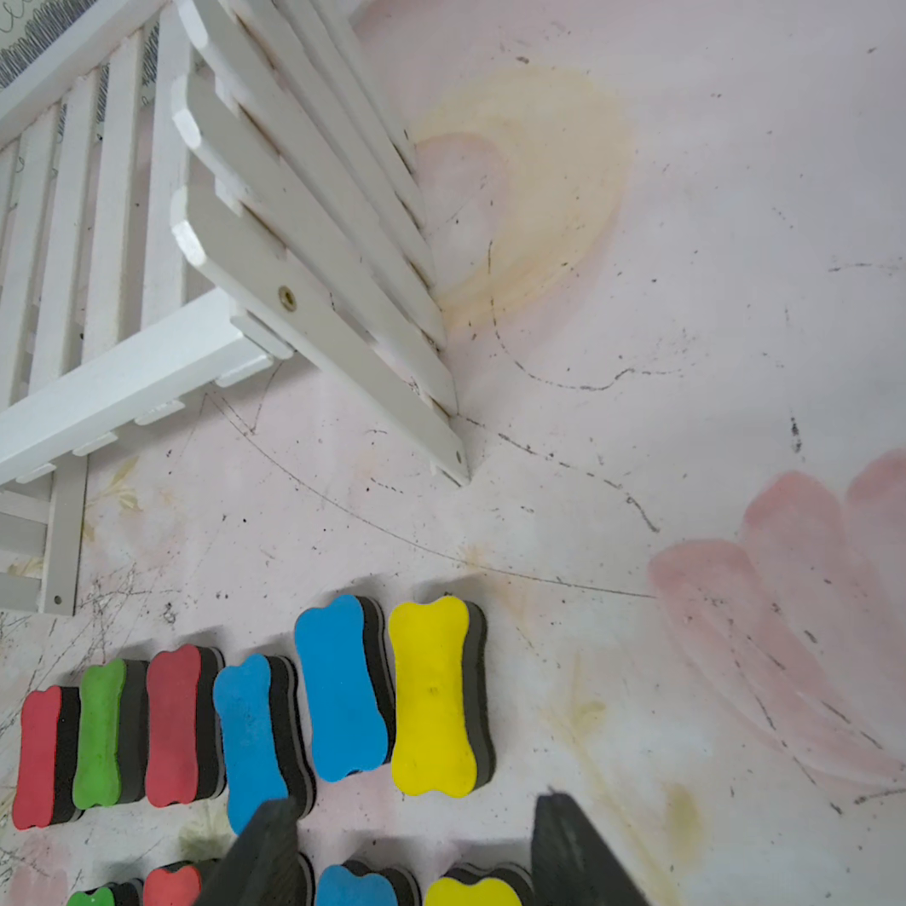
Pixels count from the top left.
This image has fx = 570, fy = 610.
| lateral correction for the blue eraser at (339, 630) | left |
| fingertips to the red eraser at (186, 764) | 23 cm |
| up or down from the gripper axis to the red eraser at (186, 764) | down |
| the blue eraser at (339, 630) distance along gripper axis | 15 cm |
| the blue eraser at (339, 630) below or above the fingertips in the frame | above |
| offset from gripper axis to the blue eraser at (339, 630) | 3 cm to the left / 8 cm down |
